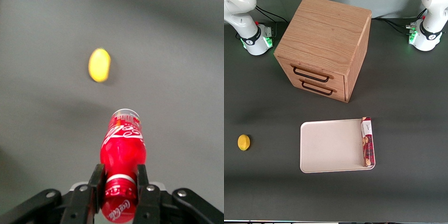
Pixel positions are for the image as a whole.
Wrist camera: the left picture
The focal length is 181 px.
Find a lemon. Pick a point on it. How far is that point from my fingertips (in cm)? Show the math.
Where the fingertips would meet: pixel (118, 174), depth ≈ 15.5 cm
Lemon: pixel (99, 65), depth ≈ 46.2 cm
Forward = object depth - fingertip depth = 46.2 - 15.5 = 30.7 cm
Right of the fingertips ≈ -6.8 cm
Down from the fingertips ≈ -17.4 cm
Straight-line distance = √(forward² + right² + down²) = √(30.7² + (-6.8)² + (-17.4)²) = 35.9 cm
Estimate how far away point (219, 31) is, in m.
0.48
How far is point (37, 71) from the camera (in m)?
0.50
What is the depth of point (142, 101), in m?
0.52
